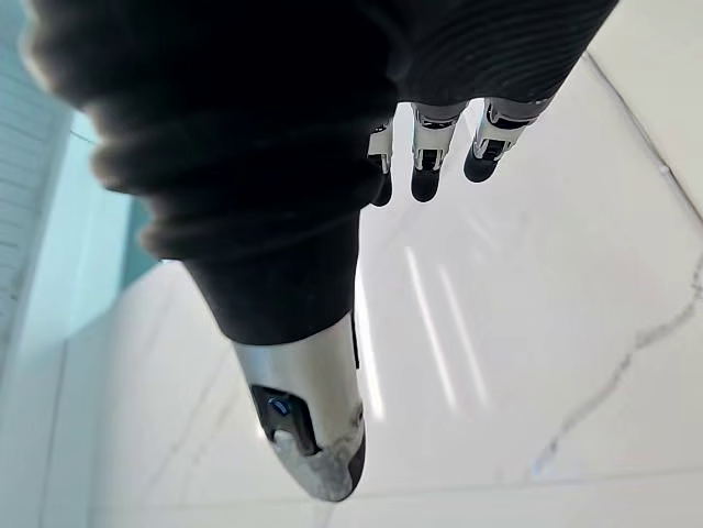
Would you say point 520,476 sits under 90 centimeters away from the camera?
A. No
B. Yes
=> B
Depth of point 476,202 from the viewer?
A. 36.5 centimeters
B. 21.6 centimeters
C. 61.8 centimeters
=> C
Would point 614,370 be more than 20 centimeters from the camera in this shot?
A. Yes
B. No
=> A
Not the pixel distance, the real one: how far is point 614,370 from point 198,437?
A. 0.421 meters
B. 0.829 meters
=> B
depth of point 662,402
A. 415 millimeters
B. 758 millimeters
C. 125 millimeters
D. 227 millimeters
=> A
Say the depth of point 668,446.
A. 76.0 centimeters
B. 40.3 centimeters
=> B
